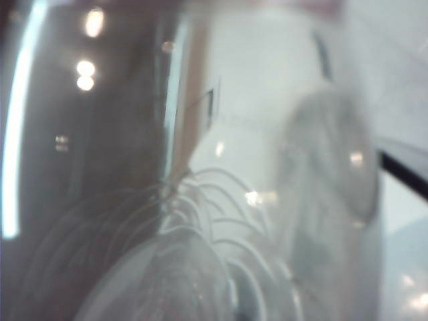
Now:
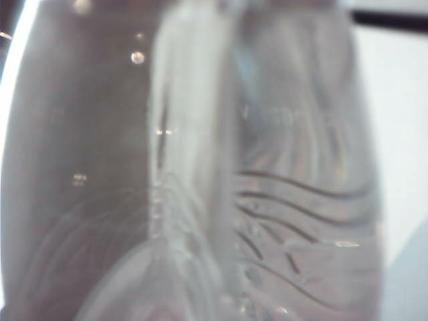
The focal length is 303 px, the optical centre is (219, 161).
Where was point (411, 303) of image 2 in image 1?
out of view
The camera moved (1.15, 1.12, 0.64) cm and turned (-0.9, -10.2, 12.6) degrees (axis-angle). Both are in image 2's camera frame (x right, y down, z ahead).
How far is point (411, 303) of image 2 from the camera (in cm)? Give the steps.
In image 1: out of view, so can't triangulate
Depth: about 15.7 cm
